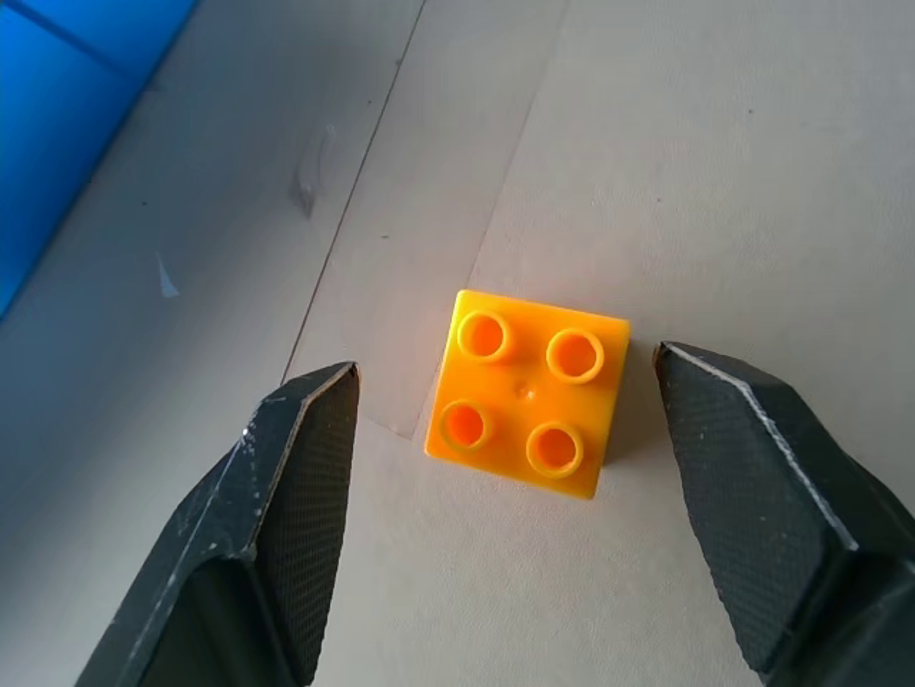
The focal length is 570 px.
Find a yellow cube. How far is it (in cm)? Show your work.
Position in the image: (529, 382)
Endpoints: (509, 477), (545, 305)
Apparent size = √((545 - 509)² + (477 - 305)²) = 176 px
Actual size ≈ 2.9 cm
Distance from the camera = focal length · actual size / apparent size = 570 · 2.9 / 176 = 9.4 cm
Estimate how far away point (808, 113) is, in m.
0.113
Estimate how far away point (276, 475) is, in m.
0.065
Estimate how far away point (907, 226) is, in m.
0.107
